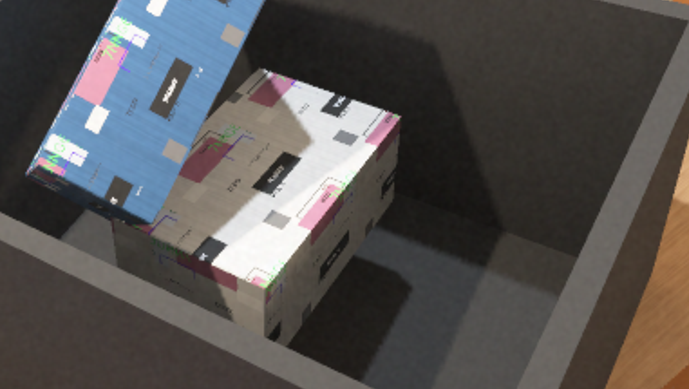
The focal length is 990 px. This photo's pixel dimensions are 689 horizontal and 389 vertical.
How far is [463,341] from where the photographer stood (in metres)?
0.68

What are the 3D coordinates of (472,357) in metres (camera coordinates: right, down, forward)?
(0.080, 0.103, 0.670)

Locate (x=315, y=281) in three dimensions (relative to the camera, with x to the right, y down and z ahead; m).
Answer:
(-0.018, 0.051, 0.592)

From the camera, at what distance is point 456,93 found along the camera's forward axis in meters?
0.66

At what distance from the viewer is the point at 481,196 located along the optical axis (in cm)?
72.2

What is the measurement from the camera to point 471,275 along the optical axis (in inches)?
28.05

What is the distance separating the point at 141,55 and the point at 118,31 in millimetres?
17

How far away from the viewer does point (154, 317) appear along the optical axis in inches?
16.99

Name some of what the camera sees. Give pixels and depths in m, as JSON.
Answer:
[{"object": "box", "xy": [268, 205], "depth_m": 0.566}]

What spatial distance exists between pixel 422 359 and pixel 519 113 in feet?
0.56

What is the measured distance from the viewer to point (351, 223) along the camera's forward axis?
61.6 cm

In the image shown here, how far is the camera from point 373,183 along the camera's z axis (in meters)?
0.63

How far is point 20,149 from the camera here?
662 mm
